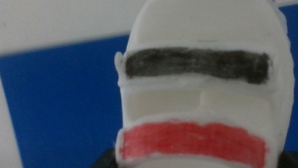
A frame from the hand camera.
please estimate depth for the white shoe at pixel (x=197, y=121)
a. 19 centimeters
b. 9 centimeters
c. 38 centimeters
b. 9 centimeters
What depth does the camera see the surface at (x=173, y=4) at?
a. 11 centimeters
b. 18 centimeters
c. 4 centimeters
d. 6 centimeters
a. 11 centimeters
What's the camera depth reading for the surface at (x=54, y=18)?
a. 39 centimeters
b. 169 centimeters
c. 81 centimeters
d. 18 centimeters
d. 18 centimeters
